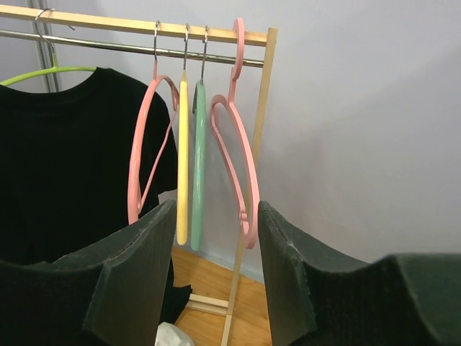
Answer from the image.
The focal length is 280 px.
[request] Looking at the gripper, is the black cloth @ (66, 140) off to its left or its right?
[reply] Left.
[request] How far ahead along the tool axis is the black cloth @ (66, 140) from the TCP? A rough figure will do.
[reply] Approximately 26 cm.
